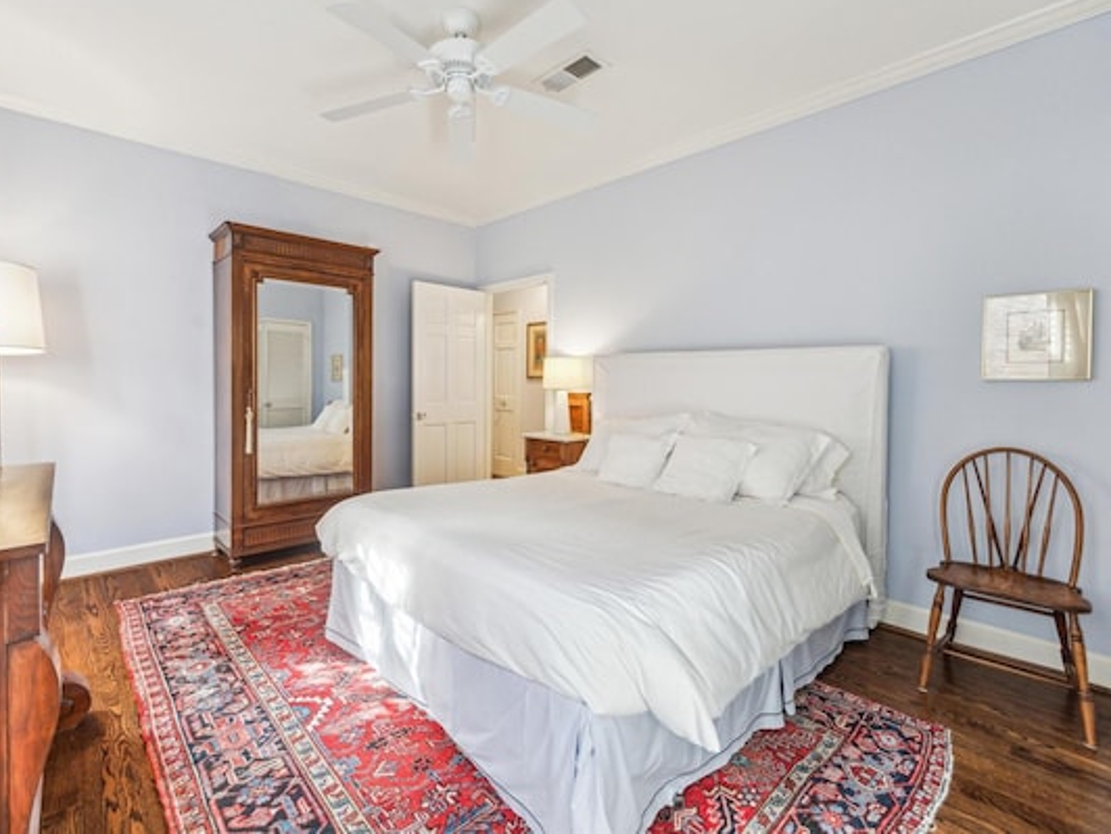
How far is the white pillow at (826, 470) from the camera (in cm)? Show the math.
Edge pixels: (831, 436), (807, 497)
Actual size ≈ 32.0 cm
Size in the image = √((831 − 807)² + (497 − 436)²) = 66 px
Focal length ≈ 570 px
Depth = focal length × actual size / size in the image = 570 × 32.0 / 66 = 276.4 cm
